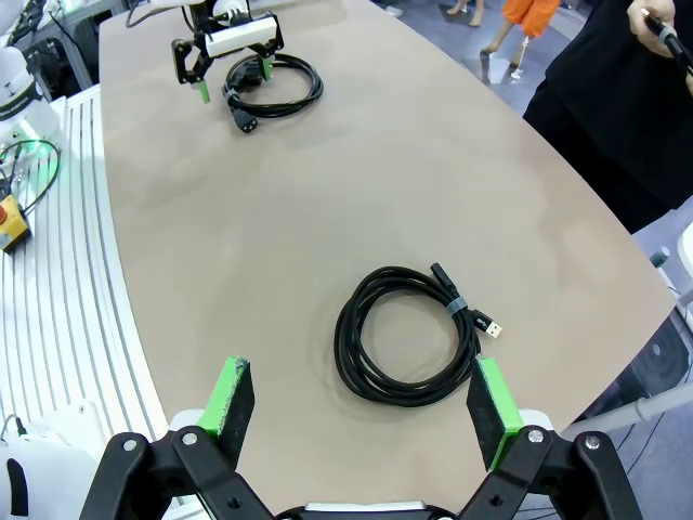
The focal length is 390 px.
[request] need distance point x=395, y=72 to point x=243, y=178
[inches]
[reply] My estimate is 12.7 in.
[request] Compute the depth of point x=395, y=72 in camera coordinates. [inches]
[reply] 22.9 in.
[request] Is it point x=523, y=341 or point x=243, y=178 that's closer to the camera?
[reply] Point x=523, y=341, it seems.
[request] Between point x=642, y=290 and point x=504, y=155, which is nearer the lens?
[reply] It's point x=642, y=290.
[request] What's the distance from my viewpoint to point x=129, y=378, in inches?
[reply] Depth: 18.3 in.
